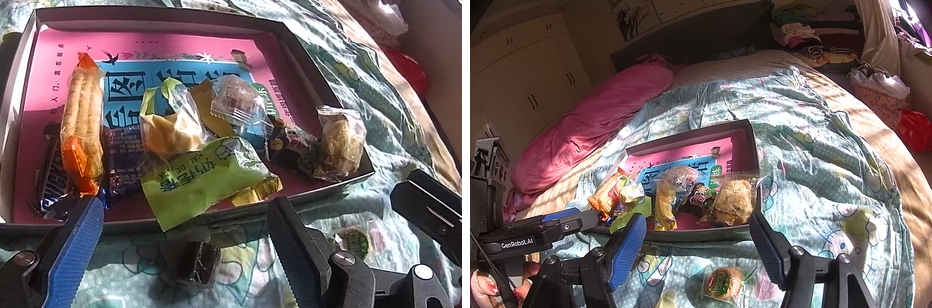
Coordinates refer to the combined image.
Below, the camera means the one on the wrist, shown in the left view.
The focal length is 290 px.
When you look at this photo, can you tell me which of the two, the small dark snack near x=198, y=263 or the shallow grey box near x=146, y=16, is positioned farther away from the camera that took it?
That's the shallow grey box.

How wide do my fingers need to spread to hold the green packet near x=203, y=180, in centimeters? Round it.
Close to 4 centimeters.

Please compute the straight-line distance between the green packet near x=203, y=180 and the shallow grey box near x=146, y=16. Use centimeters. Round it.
Roughly 21 centimeters in a straight line.

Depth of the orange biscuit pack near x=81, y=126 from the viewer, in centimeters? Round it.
I'd estimate 16 centimeters.

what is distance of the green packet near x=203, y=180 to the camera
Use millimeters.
About 172 millimeters from the camera.

